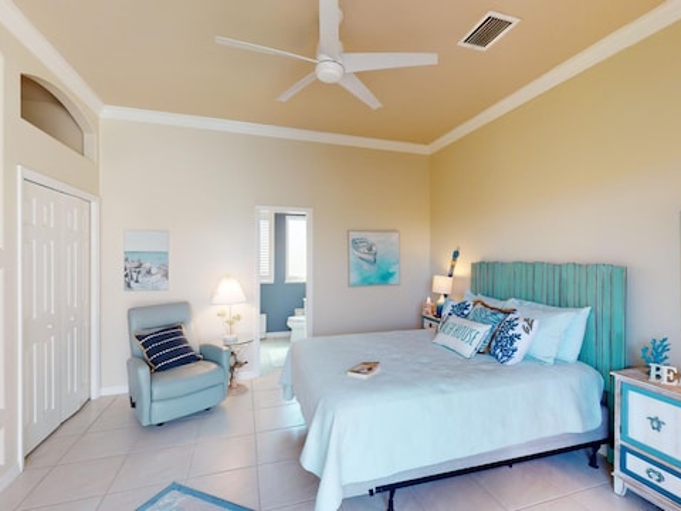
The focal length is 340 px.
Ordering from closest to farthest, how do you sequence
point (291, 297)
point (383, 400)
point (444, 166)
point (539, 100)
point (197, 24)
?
point (383, 400), point (197, 24), point (539, 100), point (444, 166), point (291, 297)

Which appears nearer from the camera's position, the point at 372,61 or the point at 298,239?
the point at 372,61

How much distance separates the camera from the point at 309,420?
2.16 metres

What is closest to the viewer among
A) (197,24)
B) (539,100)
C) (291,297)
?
(197,24)

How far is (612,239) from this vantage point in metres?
2.50

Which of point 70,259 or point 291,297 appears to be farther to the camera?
point 291,297

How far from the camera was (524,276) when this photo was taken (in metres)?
3.16

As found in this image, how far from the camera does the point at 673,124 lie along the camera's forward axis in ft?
6.97

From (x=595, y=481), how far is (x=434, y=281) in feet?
8.34

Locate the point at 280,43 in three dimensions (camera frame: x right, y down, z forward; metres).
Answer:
(-0.45, -1.59, 2.60)

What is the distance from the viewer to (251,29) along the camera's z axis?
2.45m

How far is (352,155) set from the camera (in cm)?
465

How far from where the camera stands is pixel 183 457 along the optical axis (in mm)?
2578

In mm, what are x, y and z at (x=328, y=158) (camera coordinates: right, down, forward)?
(-147, -1282, 4549)

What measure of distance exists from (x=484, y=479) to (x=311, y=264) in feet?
9.61

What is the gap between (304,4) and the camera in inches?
86.2

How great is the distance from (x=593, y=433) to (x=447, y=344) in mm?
1147

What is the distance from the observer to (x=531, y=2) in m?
2.10

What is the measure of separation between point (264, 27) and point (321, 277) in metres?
2.84

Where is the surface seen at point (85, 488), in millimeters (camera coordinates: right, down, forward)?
(-1614, 1487, 2253)

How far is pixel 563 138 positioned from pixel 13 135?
412 centimetres

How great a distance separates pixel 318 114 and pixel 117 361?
11.4 feet

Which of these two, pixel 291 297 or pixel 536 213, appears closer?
pixel 536 213
